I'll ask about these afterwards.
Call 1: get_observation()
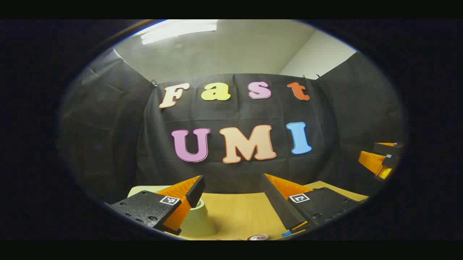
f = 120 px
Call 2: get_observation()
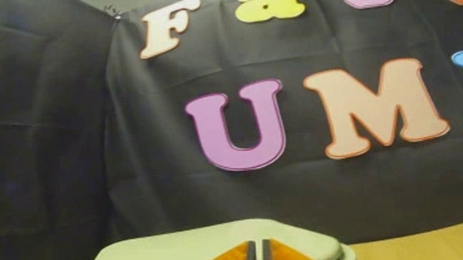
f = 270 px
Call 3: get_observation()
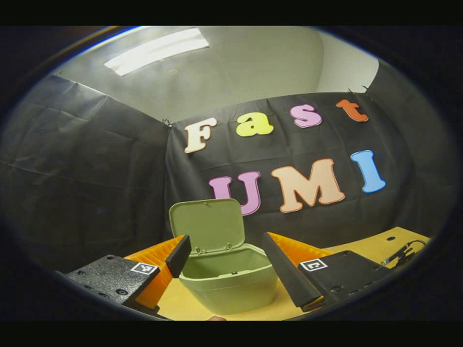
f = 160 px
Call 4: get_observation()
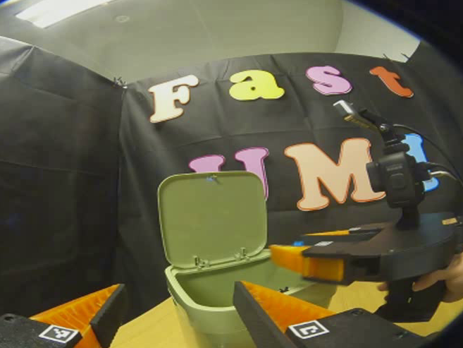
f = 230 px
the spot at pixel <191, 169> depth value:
88.7 centimeters
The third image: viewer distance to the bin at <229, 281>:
19.6 centimeters
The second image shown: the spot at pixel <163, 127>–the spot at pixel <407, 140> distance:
73.4 centimeters
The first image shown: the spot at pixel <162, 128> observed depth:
79.7 centimeters
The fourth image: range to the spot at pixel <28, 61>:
48.9 centimeters
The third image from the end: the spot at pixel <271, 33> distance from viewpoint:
77.7 centimeters
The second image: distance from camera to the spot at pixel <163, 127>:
84.8 centimeters
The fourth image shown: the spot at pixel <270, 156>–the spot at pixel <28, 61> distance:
106.0 centimeters
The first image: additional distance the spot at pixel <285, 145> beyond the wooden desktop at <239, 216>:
24.8 centimeters
